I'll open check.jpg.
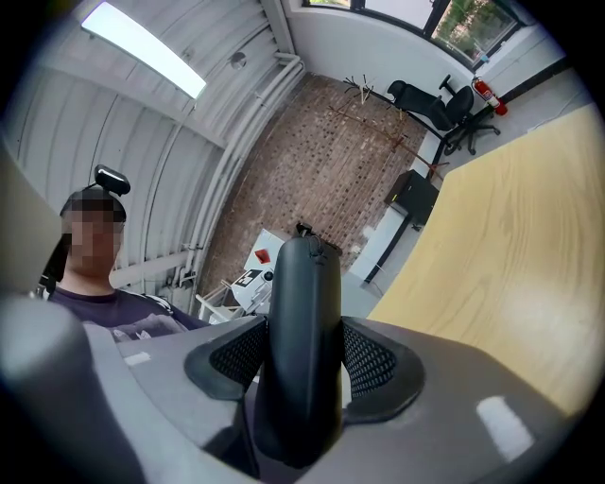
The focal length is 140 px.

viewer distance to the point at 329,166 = 1.78 meters
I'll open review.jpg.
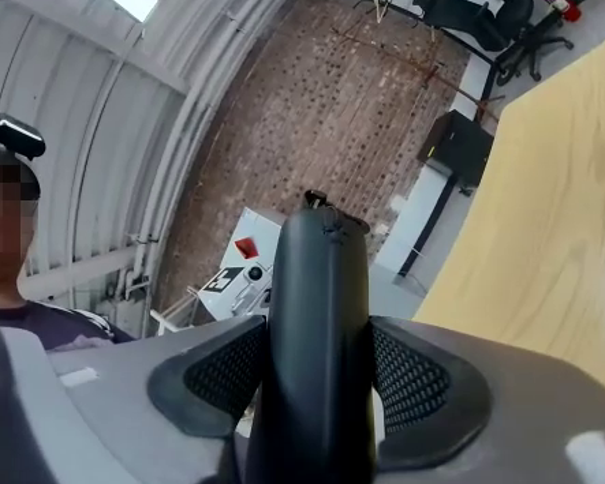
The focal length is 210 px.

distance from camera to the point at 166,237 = 2.20 meters
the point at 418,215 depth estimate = 1.77 meters
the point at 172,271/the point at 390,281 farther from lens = the point at 172,271
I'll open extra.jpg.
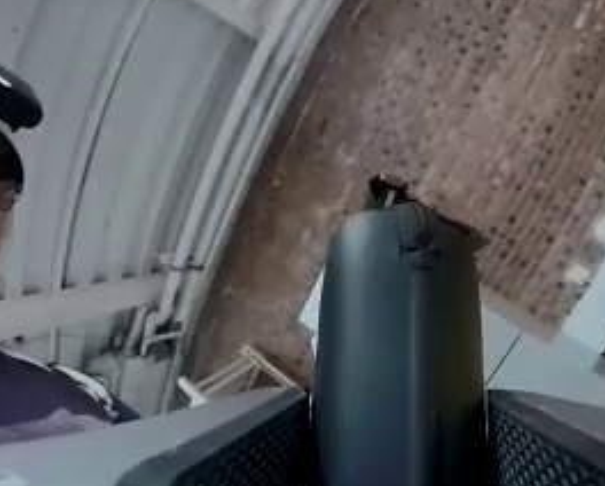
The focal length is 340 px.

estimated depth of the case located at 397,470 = 0.08 meters
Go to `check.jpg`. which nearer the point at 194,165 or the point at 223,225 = the point at 194,165
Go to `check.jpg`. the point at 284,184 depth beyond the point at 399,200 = 0.60 meters
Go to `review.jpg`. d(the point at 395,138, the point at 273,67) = 1.44 meters
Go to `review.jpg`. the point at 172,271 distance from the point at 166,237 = 0.46 meters
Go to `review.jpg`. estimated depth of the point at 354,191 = 1.84 meters
